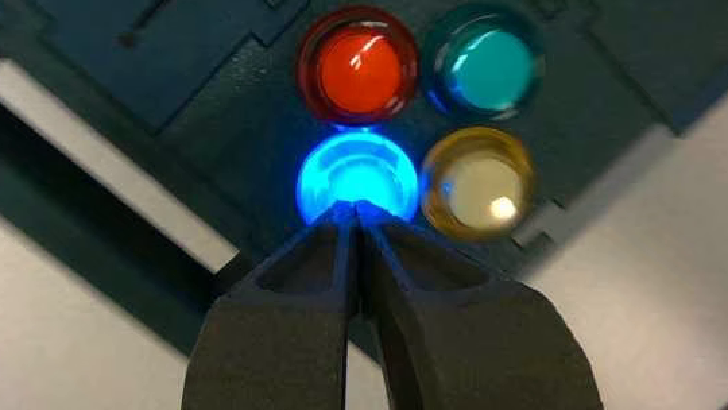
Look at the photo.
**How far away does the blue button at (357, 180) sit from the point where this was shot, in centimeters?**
about 15 centimeters

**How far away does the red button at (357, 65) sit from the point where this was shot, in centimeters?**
about 14 centimeters

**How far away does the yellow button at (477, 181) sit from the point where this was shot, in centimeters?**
about 16 centimeters

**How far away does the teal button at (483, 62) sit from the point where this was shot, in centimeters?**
about 15 centimeters

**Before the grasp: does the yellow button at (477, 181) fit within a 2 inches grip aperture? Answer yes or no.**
yes

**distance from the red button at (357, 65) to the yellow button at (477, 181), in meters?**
about 0.05 meters

